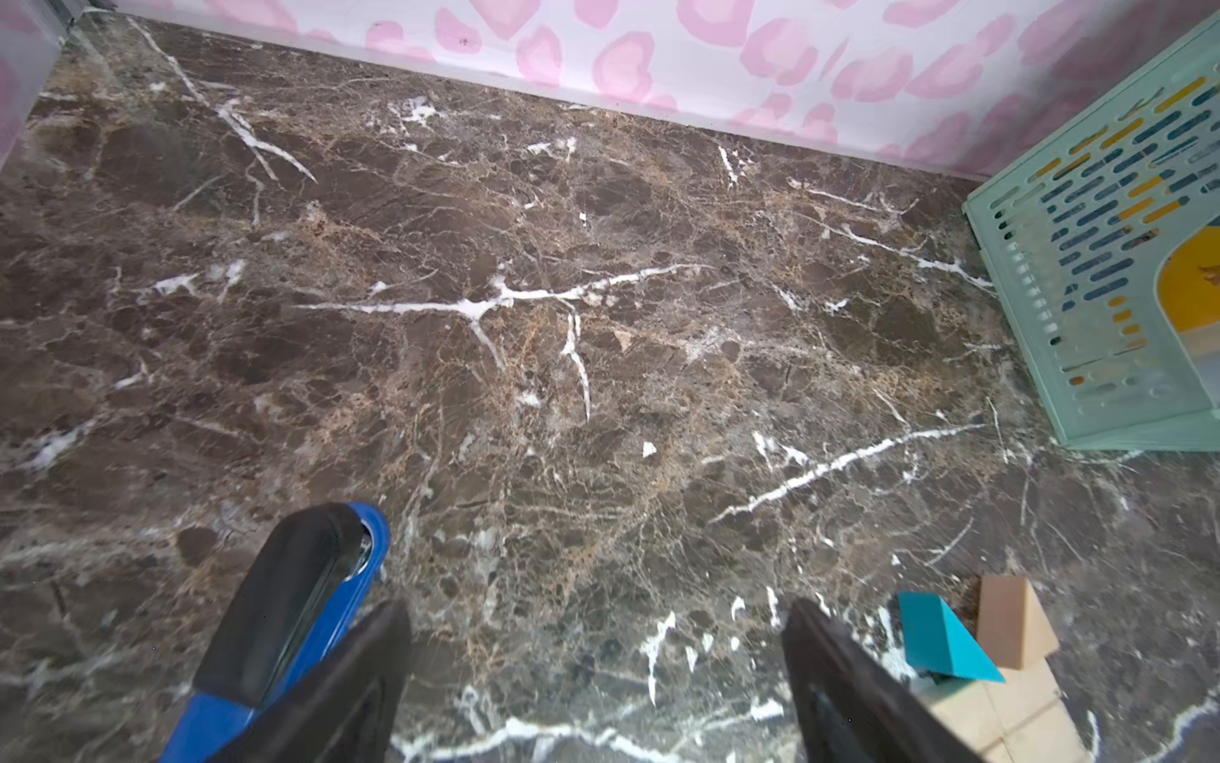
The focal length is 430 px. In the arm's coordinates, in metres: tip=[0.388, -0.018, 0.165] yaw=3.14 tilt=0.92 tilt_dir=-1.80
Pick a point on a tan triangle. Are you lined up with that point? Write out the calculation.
Tan triangle: at (1018, 639)
Where the gripper would land, going straight down: (516, 602)
Error right in the image ≈ 0.319 m
Error up in the image ≈ -0.023 m
Image right, in the arm's axes = (cos(yaw), sin(yaw)) = (cos(3.14), sin(3.14)) = (-1.000, 0.002)
Image up, in the arm's axes = (-sin(yaw), cos(yaw)) = (-0.002, -1.000)
Move = error right * image right + error up * image up = 0.319 * (-1.000, 0.002) + (-0.023) * (-0.002, -1.000) = (-0.319, 0.024) m
Goal = tip + move = (0.388, -0.018) + (-0.319, 0.024) = (0.069, 0.006) m
Distance to move = sqrt((-0.319)^2 + 0.024^2) = 0.320 m
Lined up (within 0.02 m)? 0.320 >= 0.02, so no
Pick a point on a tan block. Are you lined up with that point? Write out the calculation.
Tan block: at (1023, 697)
Where the gripper would land, going straight down: (516, 602)
Error right in the image ≈ 0.323 m
Error up in the image ≈ -0.055 m
Image right, in the arm's axes = (cos(yaw), sin(yaw)) = (cos(3.14), sin(3.14)) = (-1.000, 0.002)
Image up, in the arm's axes = (-sin(yaw), cos(yaw)) = (-0.002, -1.000)
Move = error right * image right + error up * image up = 0.323 * (-1.000, 0.002) + (-0.055) * (-0.002, -1.000) = (-0.323, 0.056) m
Goal = tip + move = (0.388, -0.018) + (-0.323, 0.056) = (0.065, 0.038) m
Distance to move = sqrt((-0.323)^2 + 0.056^2) = 0.328 m
Lined up (within 0.02 m)? 0.328 >= 0.02, so no
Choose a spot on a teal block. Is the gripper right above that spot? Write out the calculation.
Teal block: at (942, 647)
Where the gripper would land, going straight down: (516, 602)
Error right in the image ≈ 0.254 m
Error up in the image ≈ -0.026 m
Image right, in the arm's axes = (cos(yaw), sin(yaw)) = (cos(3.14), sin(3.14)) = (-1.000, 0.002)
Image up, in the arm's axes = (-sin(yaw), cos(yaw)) = (-0.002, -1.000)
Move = error right * image right + error up * image up = 0.254 * (-1.000, 0.002) + (-0.026) * (-0.002, -1.000) = (-0.254, 0.027) m
Goal = tip + move = (0.388, -0.018) + (-0.254, 0.027) = (0.134, 0.009) m
Distance to move = sqrt((-0.254)^2 + 0.027^2) = 0.255 m
Lined up (within 0.02 m)? 0.255 >= 0.02, so no
